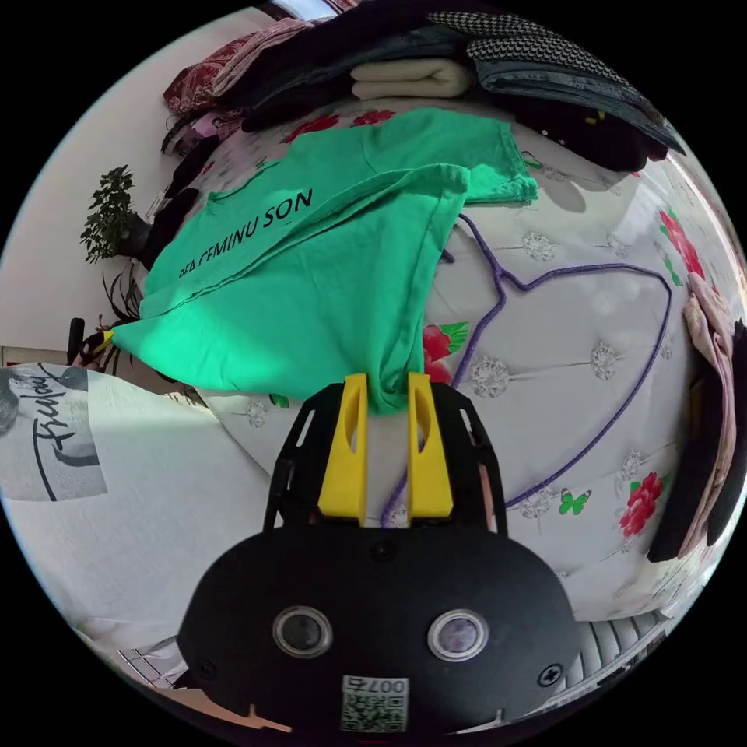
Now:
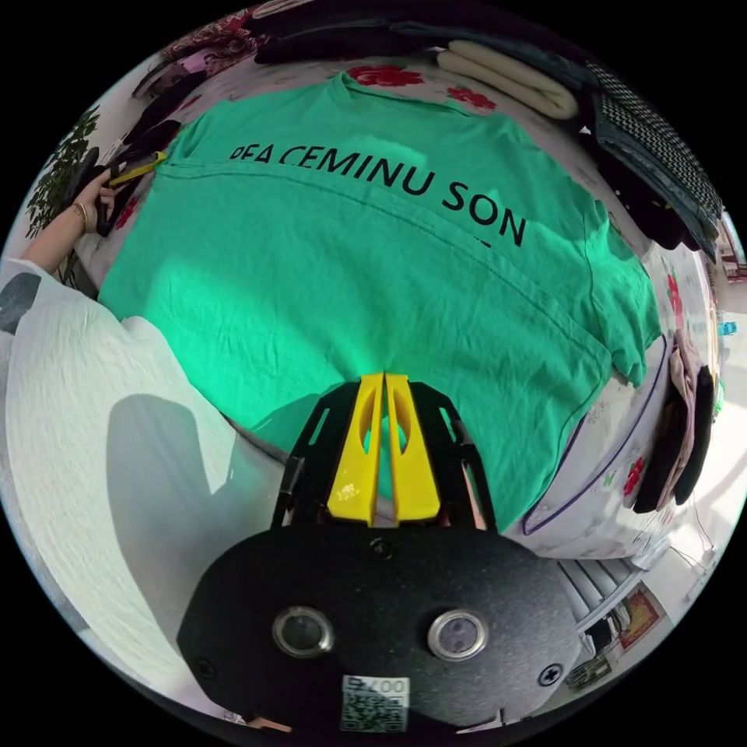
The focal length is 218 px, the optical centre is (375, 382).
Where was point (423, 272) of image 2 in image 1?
[271, 273]
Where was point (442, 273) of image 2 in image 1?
[281, 269]
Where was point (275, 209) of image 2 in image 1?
[221, 256]
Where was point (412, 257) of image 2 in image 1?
[267, 266]
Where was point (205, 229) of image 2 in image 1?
[195, 271]
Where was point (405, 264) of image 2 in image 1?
[264, 271]
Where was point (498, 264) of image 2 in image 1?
[321, 247]
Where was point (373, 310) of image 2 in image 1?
[245, 304]
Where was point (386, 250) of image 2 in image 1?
[257, 266]
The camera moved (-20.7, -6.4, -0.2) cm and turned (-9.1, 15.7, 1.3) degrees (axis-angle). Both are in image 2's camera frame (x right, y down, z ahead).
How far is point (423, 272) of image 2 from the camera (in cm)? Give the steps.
Same point in image 1: (271, 273)
Lens distortion: too large to triangulate
Depth: about 15.3 cm
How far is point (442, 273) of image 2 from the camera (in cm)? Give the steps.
Same point in image 1: (281, 269)
Lens distortion: too large to triangulate
Depth: about 15.2 cm
